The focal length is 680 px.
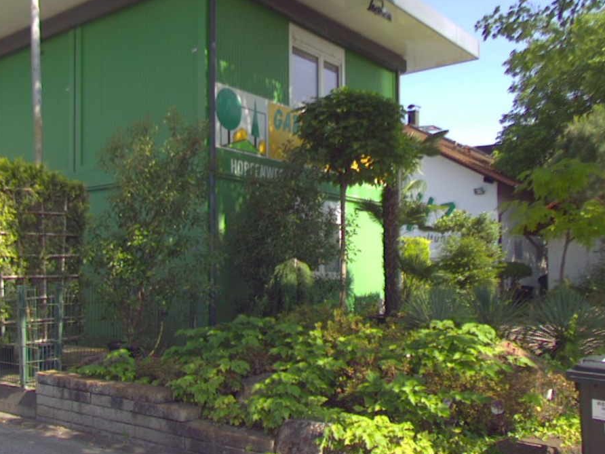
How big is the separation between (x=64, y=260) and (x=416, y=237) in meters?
7.00

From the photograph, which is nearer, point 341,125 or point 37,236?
point 37,236

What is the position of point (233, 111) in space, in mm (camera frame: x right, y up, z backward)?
(-1030, 1661, -10078)

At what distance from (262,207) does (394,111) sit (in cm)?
241

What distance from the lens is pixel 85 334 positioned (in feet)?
26.5

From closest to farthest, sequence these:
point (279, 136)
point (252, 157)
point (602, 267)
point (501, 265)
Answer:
point (252, 157) → point (279, 136) → point (501, 265) → point (602, 267)

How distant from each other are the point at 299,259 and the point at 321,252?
431 millimetres

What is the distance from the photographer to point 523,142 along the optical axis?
28.0 meters

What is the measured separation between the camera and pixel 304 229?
9.22 m

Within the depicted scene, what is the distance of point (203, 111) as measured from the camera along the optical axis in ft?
31.5

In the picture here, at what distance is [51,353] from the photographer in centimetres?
717

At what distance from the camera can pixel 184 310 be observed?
8.75 m

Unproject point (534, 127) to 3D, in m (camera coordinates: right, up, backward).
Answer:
(8.99, 3.78, -28.60)

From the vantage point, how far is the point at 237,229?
29.6 ft

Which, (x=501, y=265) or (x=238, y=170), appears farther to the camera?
(x=501, y=265)

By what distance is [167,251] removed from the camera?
24.5 ft

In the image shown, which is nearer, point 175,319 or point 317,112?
point 175,319

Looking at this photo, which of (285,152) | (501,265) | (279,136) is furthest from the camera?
(501,265)

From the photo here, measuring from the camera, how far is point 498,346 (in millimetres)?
5994

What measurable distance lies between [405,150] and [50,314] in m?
5.48

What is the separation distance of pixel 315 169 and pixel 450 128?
2.58m

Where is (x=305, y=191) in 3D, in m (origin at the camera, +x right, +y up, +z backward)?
(0.03, 0.48, -9.61)

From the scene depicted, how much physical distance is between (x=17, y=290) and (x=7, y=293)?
1.02ft
